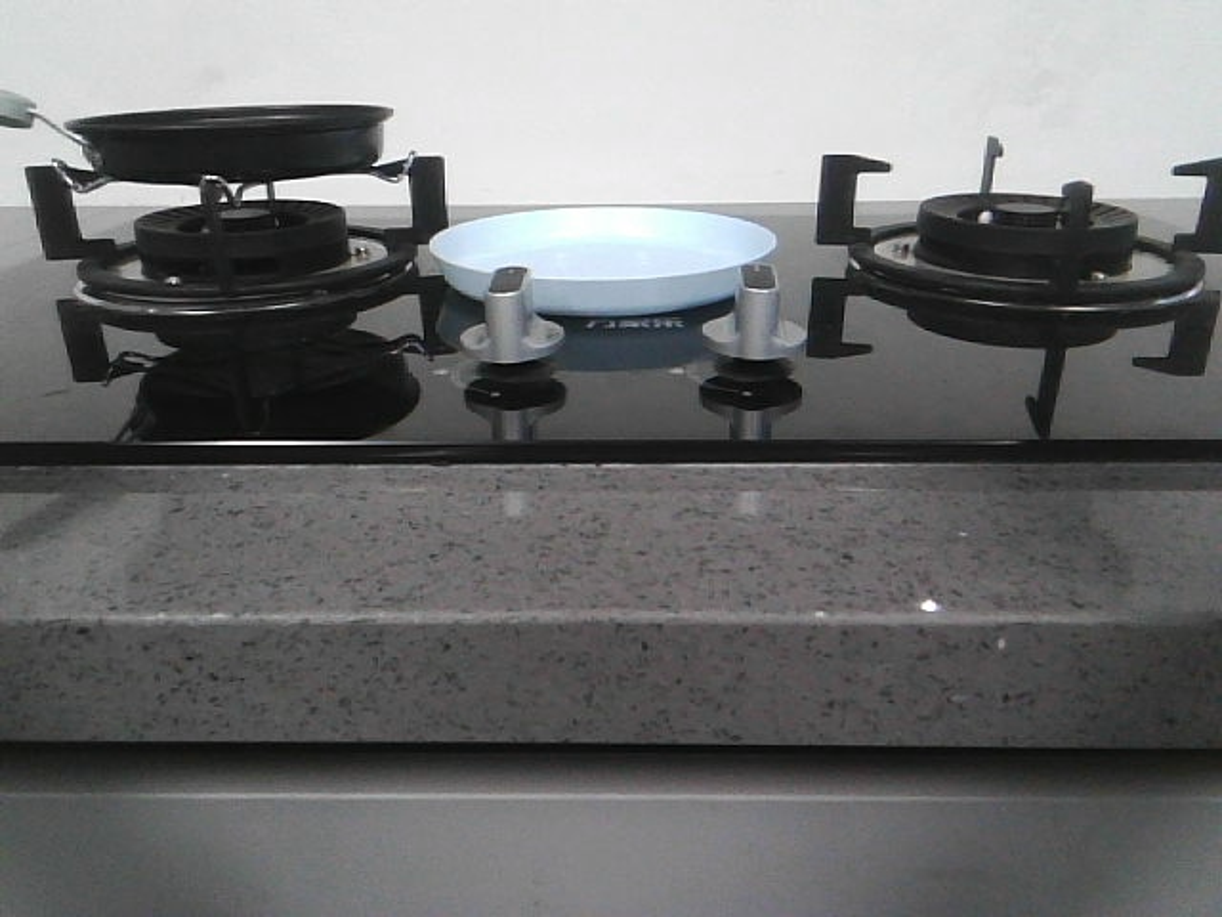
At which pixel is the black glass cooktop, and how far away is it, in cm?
(621, 390), 85.2 cm
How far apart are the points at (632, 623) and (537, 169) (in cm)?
61.6
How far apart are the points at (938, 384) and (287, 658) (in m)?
0.718
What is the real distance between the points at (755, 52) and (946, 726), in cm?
63.3
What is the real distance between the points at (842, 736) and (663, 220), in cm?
39.9
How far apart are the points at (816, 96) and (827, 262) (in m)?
0.133
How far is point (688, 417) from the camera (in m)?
0.858
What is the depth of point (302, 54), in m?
0.752
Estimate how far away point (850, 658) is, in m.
0.236
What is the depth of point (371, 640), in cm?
23.6
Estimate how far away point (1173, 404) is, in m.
0.841
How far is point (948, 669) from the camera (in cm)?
23.7
